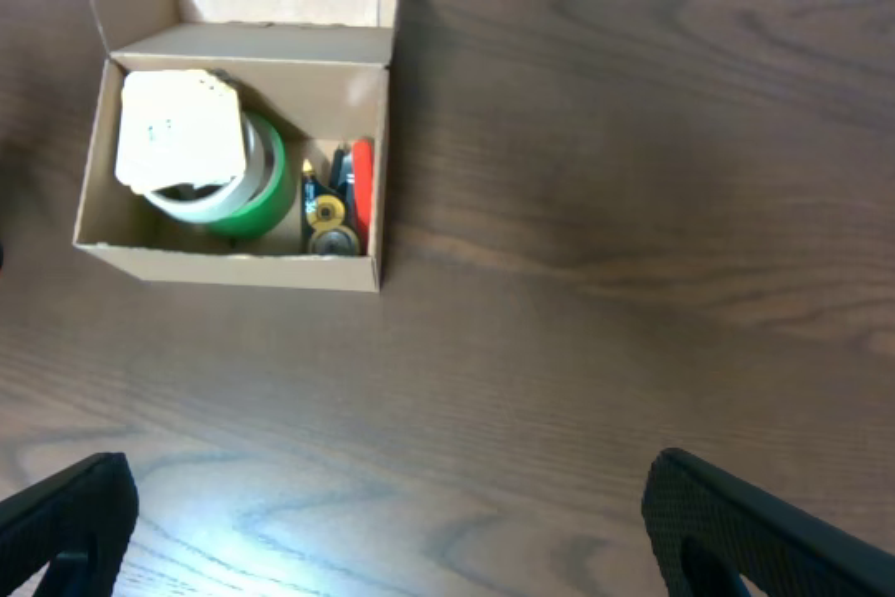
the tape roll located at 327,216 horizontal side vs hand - left
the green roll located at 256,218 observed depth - 403 millimeters
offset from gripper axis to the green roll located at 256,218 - 100 millimeters to the left, 43 millimeters down
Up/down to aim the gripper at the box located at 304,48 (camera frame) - up
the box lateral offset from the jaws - 62 millimeters to the left
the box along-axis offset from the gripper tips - 354 millimeters
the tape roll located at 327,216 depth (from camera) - 404 millimeters
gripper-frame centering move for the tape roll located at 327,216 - 46 millimeters to the left, 42 millimeters down
